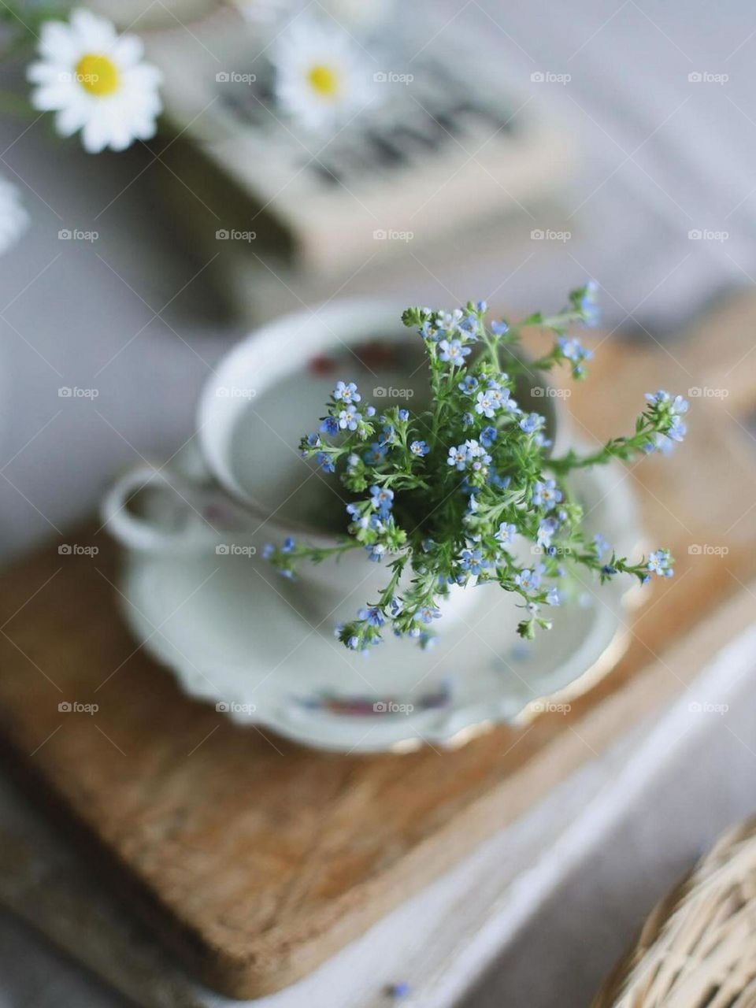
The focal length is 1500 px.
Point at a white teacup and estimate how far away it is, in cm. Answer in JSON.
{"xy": [266, 457], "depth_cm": 40.6}
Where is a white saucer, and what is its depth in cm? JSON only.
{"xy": [379, 687], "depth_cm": 41.5}
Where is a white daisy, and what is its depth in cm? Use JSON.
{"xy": [94, 83], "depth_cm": 43.2}
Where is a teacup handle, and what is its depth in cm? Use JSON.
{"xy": [193, 509], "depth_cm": 43.7}
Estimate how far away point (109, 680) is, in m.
0.43
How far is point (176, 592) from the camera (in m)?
0.43
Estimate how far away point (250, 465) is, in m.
0.40
